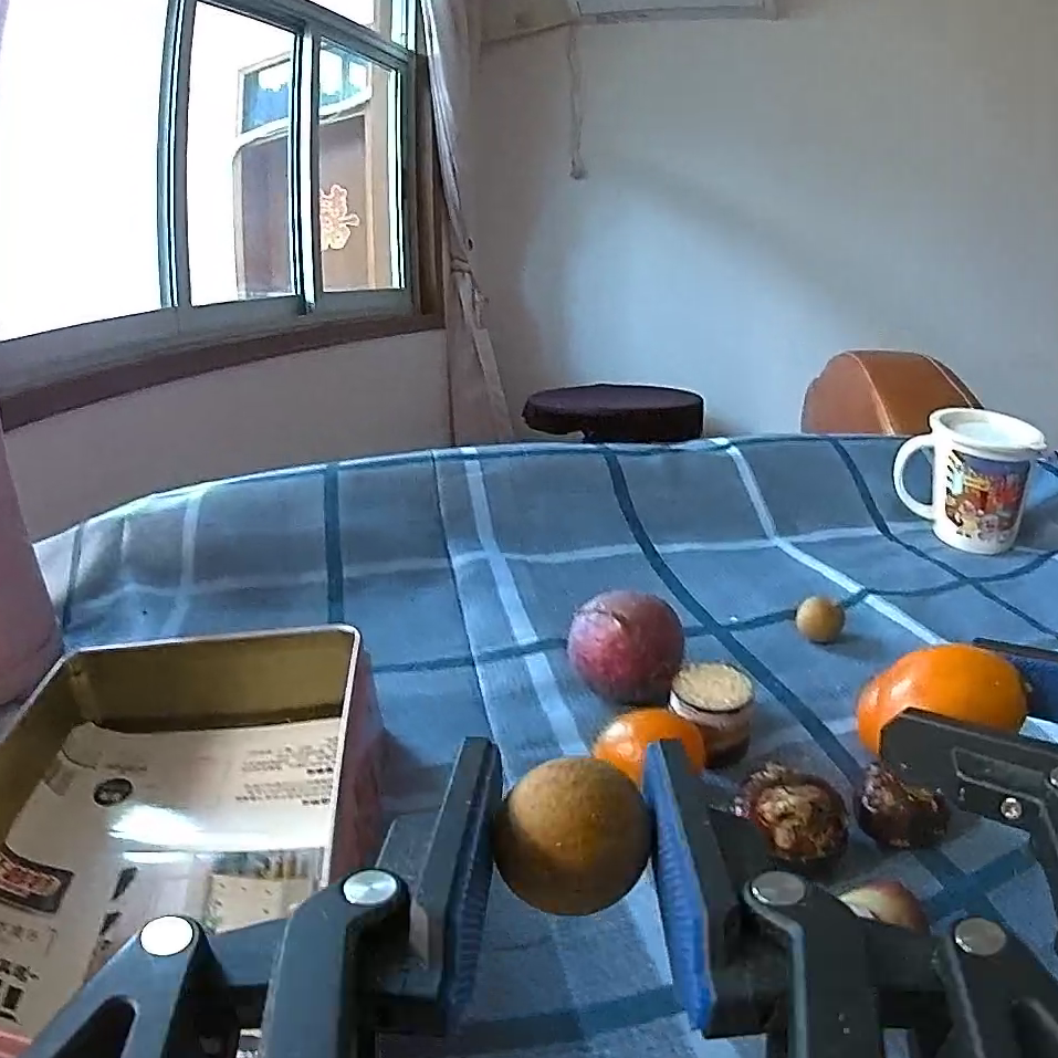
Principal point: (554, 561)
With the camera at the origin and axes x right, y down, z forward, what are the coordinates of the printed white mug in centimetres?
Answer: (31.1, -9.6, 42.8)
